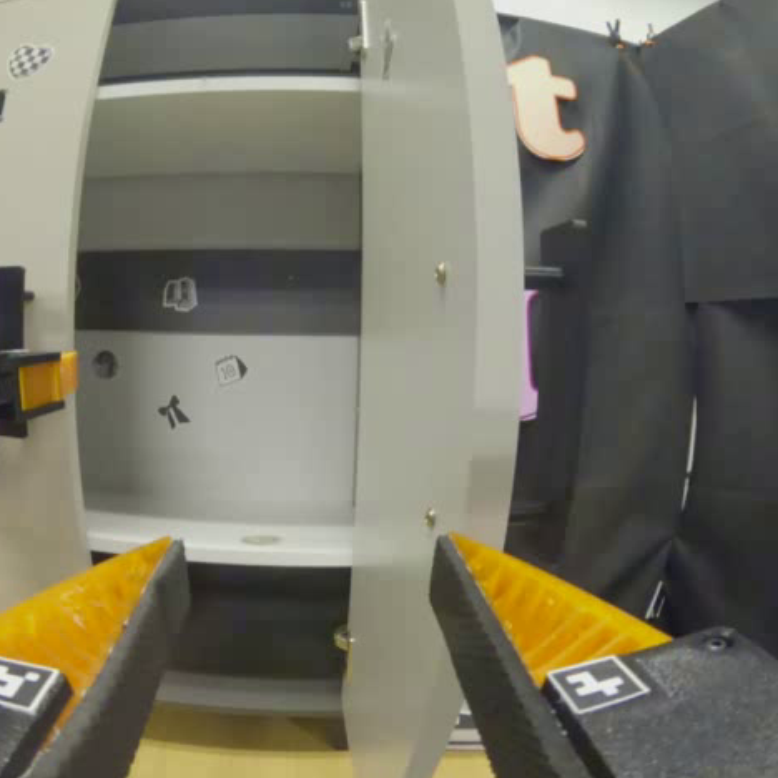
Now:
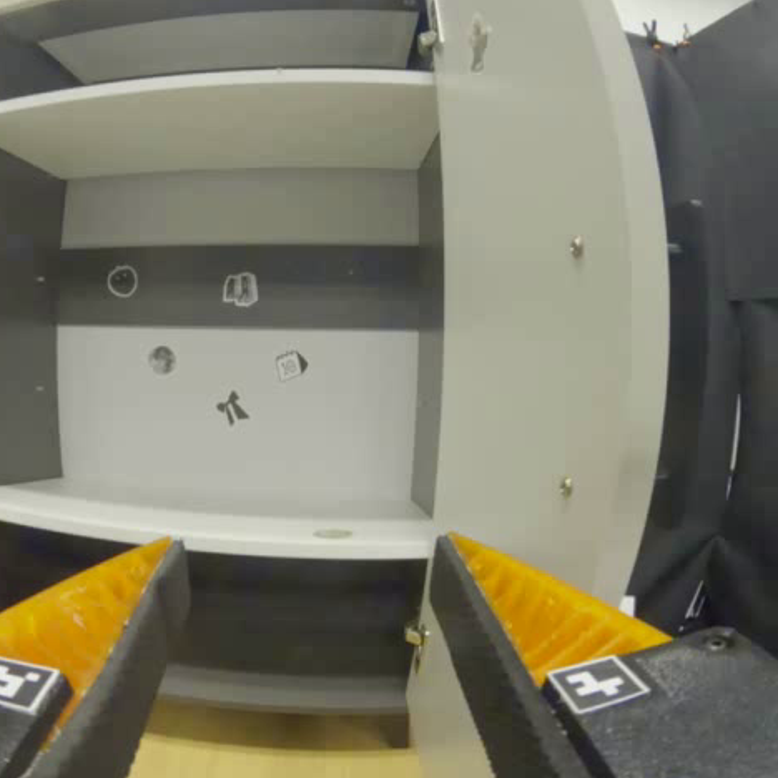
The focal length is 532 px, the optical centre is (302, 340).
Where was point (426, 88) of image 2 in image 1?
[351, 94]
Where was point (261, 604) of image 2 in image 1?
[202, 606]
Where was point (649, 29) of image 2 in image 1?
[612, 28]
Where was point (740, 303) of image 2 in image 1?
[696, 305]
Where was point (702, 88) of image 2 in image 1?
[663, 89]
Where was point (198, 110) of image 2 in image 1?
[128, 119]
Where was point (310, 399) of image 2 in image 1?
[248, 404]
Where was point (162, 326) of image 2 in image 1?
[104, 331]
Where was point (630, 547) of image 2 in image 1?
hidden
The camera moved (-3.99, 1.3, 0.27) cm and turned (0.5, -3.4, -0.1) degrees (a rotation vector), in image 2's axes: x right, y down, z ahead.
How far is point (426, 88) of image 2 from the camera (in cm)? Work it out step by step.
Same point in image 1: (351, 94)
Lens distortion: too large to triangulate
Depth ≈ 40.3 cm
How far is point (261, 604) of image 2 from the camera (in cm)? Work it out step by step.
Same point in image 1: (202, 606)
Lens distortion: too large to triangulate
Depth ≈ 55.3 cm
